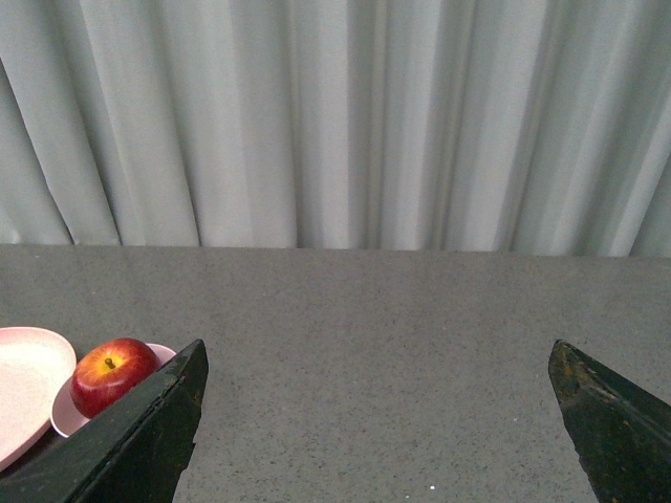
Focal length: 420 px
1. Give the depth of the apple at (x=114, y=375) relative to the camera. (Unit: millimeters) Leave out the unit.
370
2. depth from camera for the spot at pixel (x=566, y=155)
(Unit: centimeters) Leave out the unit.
66.4
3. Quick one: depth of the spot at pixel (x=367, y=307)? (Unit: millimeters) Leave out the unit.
590
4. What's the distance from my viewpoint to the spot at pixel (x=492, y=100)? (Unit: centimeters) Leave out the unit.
63.1
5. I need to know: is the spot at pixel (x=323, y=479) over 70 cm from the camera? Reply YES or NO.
NO.
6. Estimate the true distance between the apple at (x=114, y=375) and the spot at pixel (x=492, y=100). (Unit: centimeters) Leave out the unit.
61.3
